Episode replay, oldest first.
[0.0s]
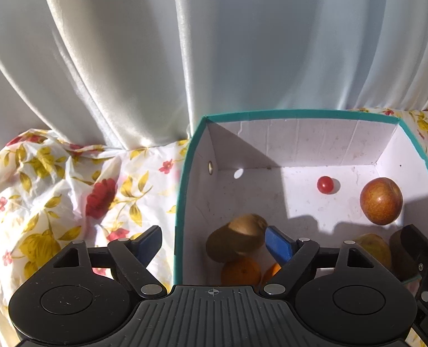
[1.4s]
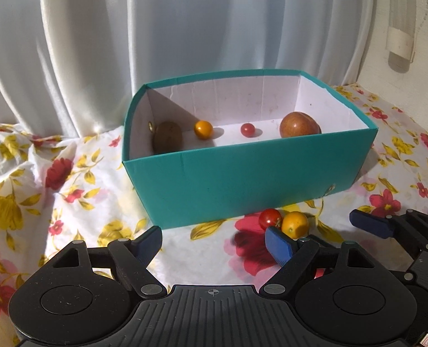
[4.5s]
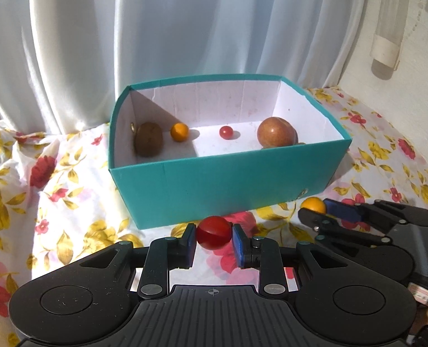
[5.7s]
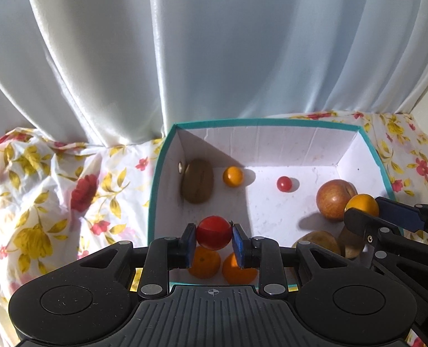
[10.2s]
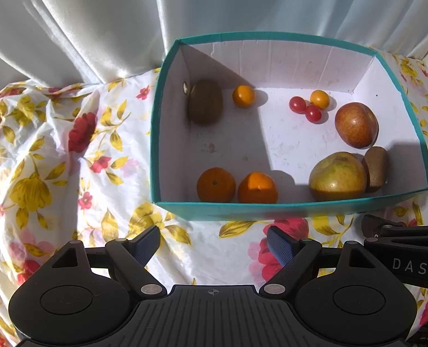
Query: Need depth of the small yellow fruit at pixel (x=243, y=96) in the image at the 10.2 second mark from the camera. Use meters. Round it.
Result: 0.27 meters
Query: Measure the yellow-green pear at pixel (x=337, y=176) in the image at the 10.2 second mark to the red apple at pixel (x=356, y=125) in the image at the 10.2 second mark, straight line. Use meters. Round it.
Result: 0.10 meters
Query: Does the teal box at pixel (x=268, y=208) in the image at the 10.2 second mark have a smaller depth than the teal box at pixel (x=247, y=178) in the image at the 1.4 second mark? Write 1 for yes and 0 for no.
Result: 1
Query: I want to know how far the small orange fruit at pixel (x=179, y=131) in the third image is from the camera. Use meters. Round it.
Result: 0.35 meters
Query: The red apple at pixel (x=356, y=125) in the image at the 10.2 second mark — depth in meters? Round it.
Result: 0.22 meters
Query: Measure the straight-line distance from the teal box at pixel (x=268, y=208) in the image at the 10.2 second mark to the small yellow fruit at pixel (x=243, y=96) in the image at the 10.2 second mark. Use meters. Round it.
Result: 0.18 meters
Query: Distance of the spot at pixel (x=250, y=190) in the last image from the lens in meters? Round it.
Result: 0.22 meters
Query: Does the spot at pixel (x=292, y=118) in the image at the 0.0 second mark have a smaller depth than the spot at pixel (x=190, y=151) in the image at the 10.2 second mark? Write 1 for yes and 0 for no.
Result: 1
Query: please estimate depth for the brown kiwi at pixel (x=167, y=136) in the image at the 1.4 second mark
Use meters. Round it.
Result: 0.32 meters
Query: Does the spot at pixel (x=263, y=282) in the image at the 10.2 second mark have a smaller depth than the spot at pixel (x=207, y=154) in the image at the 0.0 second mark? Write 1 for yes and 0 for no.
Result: 1
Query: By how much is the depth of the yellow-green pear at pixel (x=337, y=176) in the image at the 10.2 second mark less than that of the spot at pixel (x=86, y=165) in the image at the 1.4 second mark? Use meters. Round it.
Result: 0.15 meters
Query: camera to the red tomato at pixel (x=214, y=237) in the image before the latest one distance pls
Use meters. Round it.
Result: 0.13 meters
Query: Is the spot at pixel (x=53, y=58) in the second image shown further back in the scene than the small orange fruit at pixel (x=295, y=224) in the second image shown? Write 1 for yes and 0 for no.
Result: 1
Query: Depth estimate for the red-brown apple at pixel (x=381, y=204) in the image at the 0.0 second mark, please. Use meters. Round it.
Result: 0.20 meters
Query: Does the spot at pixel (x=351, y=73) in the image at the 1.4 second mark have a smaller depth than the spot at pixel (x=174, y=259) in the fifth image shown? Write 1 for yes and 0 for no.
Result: 0
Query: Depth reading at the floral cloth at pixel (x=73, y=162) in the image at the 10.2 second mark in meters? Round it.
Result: 0.30 meters
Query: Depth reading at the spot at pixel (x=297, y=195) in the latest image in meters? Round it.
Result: 0.25 meters
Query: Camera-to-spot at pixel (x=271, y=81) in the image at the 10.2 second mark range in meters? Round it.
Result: 0.29 meters
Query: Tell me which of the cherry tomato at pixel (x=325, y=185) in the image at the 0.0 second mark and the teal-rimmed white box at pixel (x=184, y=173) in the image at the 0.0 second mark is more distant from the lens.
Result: the cherry tomato
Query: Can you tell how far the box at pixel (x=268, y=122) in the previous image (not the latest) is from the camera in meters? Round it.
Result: 0.27 meters
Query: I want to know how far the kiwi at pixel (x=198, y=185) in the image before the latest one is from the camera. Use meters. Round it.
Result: 0.30 meters
